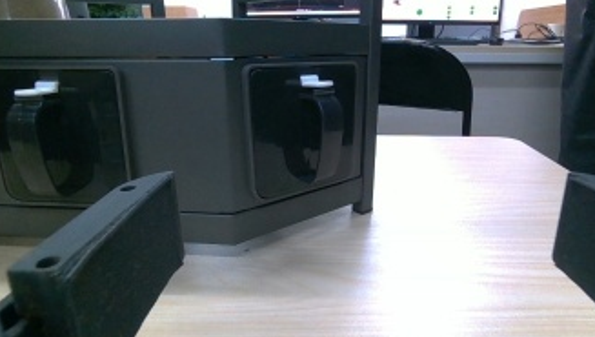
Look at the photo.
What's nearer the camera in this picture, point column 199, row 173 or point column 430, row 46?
point column 199, row 173

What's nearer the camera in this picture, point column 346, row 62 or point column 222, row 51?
point column 222, row 51

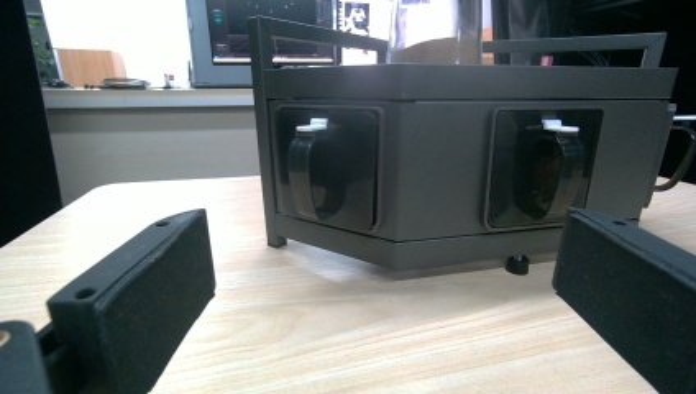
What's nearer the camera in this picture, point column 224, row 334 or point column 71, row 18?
point column 224, row 334

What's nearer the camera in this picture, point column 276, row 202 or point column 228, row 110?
point column 276, row 202

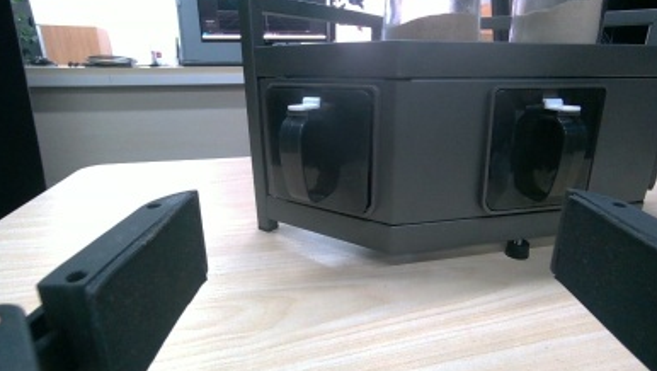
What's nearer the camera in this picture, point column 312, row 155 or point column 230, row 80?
point column 312, row 155

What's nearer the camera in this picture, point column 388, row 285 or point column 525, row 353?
point column 525, row 353

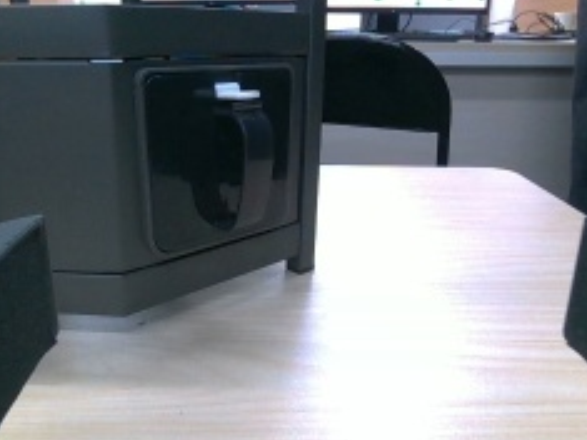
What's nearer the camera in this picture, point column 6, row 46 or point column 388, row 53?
point column 6, row 46

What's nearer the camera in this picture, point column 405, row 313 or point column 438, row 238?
point column 405, row 313

